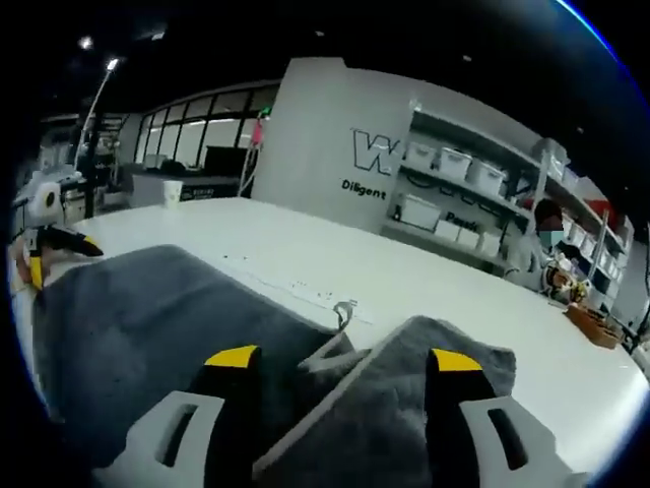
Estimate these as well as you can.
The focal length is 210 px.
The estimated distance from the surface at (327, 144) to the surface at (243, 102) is 225.2 centimetres.
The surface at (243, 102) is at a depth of 295.1 centimetres.
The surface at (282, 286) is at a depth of 31.0 centimetres.
